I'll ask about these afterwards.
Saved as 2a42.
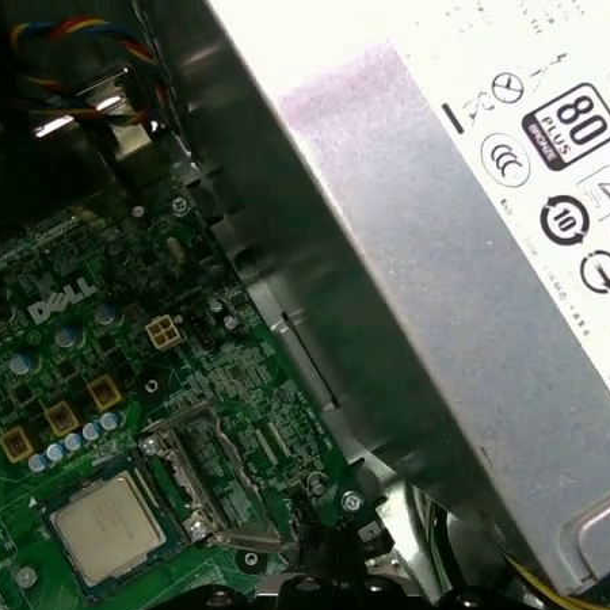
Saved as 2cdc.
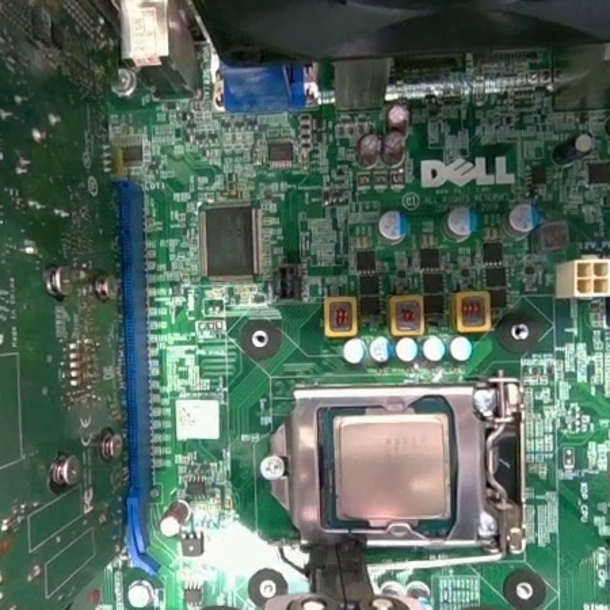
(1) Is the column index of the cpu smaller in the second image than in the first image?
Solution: no
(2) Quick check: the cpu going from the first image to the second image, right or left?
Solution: right
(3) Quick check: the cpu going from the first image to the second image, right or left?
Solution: right
